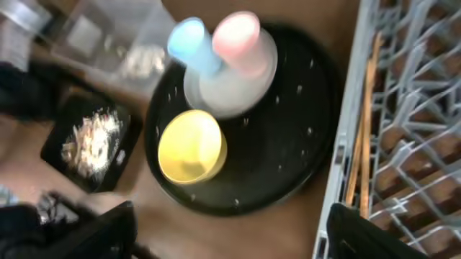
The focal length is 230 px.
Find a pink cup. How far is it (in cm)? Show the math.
Location: (239, 47)
Edge pixels: (230, 14), (246, 75)
Apparent size = sqrt((246 - 230)**2 + (75 - 14)**2) = 63 px
Actual size ~ 9.7 cm
Distance = focal length * actual size / apparent size = 230 * 9.7 / 63 = 35.4 cm
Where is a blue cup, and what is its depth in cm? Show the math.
Location: (189, 39)
Edge pixels: (178, 23), (204, 75)
Apparent size = sqrt((204 - 178)**2 + (75 - 23)**2) = 58 px
Actual size ~ 10.2 cm
Distance = focal length * actual size / apparent size = 230 * 10.2 / 58 = 40.4 cm
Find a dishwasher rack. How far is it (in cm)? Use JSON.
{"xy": [413, 100], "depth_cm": 23.1}
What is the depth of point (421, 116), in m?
0.28
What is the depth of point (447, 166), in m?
0.26
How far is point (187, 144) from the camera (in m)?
0.42
